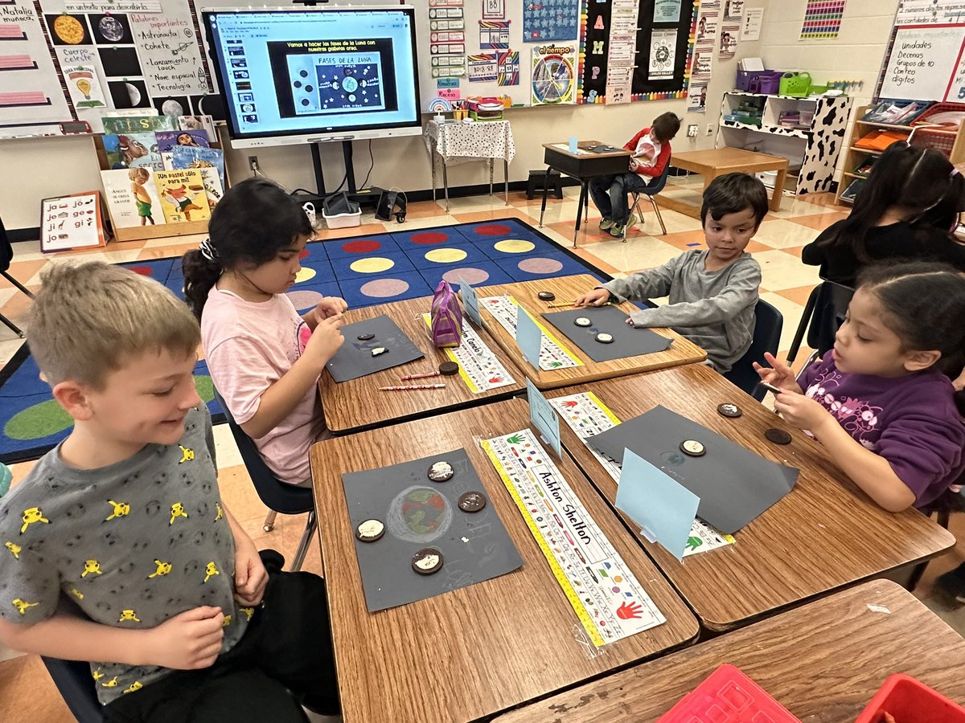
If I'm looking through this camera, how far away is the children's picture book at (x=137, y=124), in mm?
About 4193 millimetres.

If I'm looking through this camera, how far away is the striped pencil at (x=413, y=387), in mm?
About 1385 millimetres.

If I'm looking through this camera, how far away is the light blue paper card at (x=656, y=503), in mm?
About 981 millimetres.

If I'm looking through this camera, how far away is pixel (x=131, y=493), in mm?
About 933 millimetres.

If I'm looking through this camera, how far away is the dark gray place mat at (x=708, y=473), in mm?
About 1111 millimetres.

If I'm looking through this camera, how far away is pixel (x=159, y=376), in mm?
About 906 millimetres.

